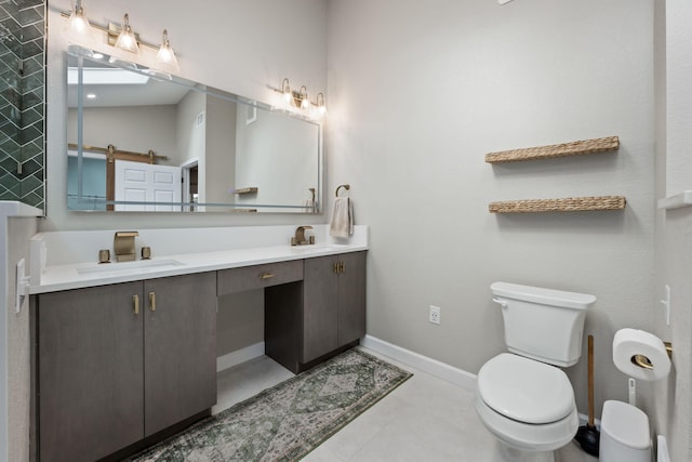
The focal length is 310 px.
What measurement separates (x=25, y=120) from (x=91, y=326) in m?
1.00

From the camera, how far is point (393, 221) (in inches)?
92.6

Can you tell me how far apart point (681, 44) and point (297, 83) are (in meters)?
2.29

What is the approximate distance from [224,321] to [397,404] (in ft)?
4.22

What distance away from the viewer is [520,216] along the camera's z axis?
176cm

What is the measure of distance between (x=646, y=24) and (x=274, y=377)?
109 inches

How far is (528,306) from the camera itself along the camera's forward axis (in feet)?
5.13

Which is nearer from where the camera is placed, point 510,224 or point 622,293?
point 622,293

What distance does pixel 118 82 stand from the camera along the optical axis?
66.8 inches

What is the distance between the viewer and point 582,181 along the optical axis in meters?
1.56

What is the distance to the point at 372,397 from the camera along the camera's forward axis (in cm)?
187

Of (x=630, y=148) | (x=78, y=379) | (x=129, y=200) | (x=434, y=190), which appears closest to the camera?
(x=78, y=379)

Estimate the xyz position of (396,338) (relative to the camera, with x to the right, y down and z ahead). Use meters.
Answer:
(0.39, 0.83, 2.36)

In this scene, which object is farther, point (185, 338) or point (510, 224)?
point (510, 224)

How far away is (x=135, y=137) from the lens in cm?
178

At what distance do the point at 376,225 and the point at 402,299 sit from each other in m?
0.61

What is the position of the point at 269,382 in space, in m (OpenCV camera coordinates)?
(-0.50, 1.00, 2.02)

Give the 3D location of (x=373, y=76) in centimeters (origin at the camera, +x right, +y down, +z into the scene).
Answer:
(22, -124, 245)

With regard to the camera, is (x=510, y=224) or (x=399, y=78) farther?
(x=399, y=78)

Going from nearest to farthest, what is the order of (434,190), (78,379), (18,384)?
(18,384) → (78,379) → (434,190)

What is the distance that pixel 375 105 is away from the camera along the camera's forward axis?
95.9 inches

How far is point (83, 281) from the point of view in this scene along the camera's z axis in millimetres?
1190

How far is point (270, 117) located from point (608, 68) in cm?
208
